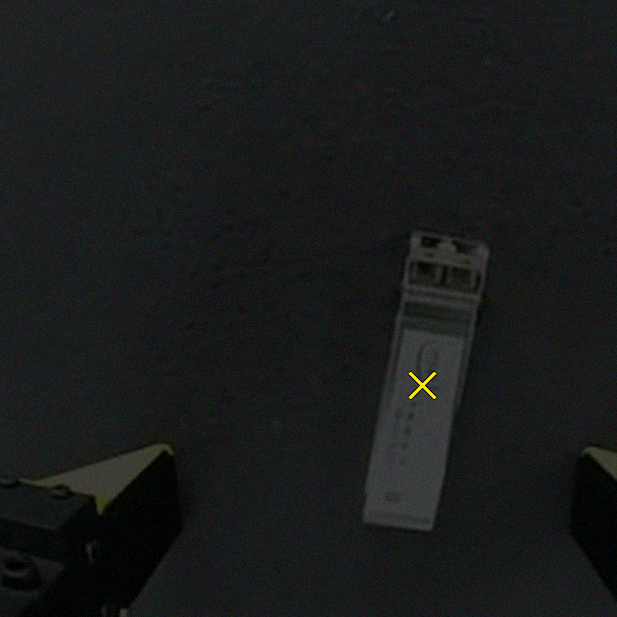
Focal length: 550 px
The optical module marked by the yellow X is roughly 15 millimetres across.
